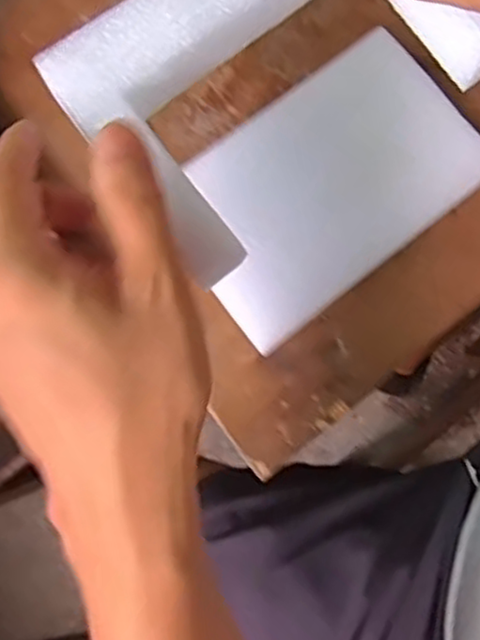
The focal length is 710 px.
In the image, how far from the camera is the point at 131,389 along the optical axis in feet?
0.762

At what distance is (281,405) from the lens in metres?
0.399

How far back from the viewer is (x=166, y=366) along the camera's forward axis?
236 millimetres

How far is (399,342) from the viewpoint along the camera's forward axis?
400 millimetres

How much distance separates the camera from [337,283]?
395mm

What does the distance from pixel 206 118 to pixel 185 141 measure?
0.019m

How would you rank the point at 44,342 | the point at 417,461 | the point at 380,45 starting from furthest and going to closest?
the point at 417,461 → the point at 380,45 → the point at 44,342

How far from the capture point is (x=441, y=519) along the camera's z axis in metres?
0.498

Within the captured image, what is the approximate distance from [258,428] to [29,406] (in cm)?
18.0

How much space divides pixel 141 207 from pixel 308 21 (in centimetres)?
24.0

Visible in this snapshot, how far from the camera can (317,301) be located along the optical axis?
392 mm

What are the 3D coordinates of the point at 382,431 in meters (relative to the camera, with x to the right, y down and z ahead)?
(0.239, 0.183, 1.190)

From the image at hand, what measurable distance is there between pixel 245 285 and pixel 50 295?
0.572 feet

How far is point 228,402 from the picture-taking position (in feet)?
1.319

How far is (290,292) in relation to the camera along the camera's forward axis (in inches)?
15.42

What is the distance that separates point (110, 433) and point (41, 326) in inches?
1.57

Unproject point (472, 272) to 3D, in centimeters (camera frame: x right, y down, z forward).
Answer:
(13.3, -2.7, 39.7)

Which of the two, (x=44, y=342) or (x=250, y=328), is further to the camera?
(x=250, y=328)

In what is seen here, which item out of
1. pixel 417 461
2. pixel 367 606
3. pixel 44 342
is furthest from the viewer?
pixel 417 461

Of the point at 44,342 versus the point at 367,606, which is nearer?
the point at 44,342

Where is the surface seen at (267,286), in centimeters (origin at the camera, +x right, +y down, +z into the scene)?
(1.5, -1.9, 39.1)

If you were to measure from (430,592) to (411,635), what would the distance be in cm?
2.9

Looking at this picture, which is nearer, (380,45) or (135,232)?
(135,232)
